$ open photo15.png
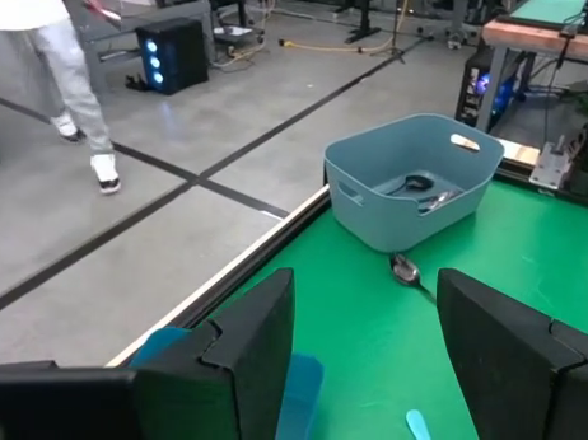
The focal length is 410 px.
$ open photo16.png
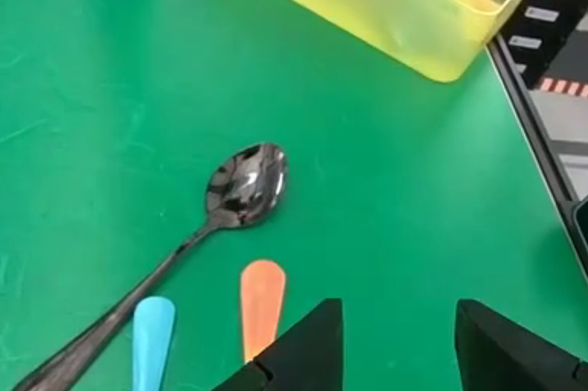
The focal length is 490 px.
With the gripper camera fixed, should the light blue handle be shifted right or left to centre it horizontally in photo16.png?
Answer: right
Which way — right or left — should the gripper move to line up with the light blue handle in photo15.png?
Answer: right
